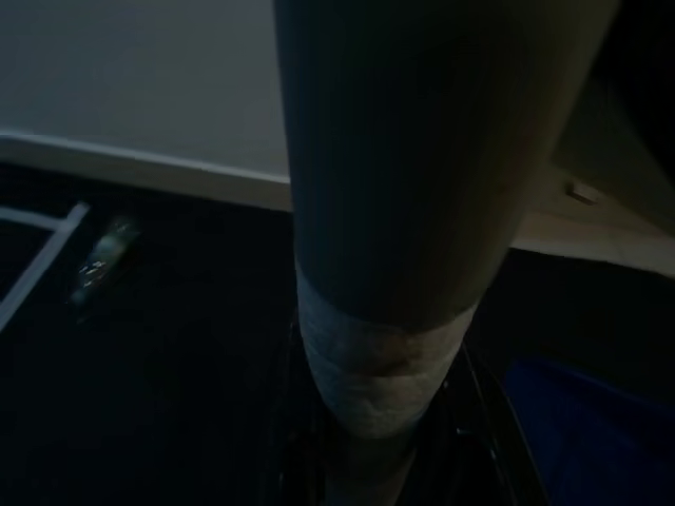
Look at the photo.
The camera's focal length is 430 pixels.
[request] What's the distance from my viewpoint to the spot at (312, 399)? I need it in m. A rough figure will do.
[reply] 0.06 m
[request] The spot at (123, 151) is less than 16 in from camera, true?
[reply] no
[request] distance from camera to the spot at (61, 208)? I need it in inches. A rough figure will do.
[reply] 33 in
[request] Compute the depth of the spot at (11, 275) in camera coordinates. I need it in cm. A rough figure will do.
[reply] 72 cm
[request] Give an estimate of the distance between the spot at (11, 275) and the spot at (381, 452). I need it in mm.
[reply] 871 mm
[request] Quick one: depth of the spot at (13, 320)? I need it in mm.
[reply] 673 mm
